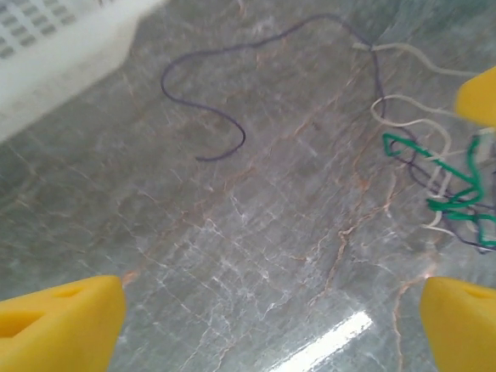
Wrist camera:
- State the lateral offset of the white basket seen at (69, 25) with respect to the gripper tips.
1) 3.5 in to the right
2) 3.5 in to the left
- 2
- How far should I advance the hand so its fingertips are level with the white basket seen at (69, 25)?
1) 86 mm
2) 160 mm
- 1
